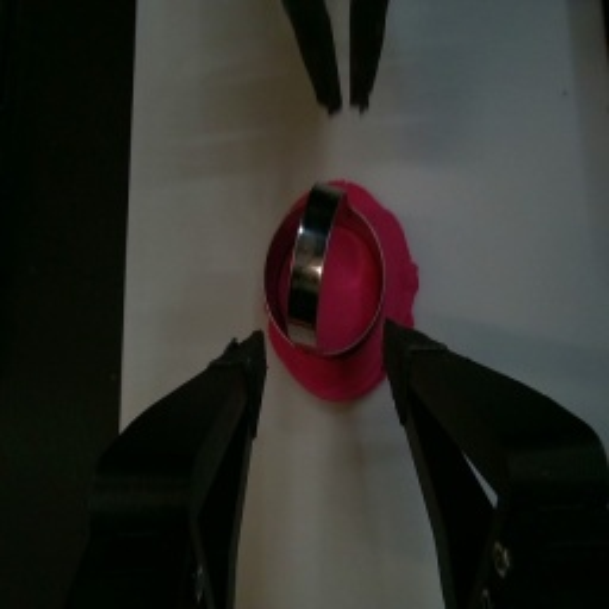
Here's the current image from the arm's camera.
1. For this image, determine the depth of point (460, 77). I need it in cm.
It's 20.8 cm away.
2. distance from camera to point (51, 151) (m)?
I'd say 0.241 m.
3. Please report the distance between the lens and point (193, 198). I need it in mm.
Approximately 223 mm.
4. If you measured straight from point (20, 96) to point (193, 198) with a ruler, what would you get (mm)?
About 141 mm.
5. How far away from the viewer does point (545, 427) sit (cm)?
The depth is 7.5 cm.
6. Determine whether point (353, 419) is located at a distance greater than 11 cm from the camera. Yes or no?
Yes
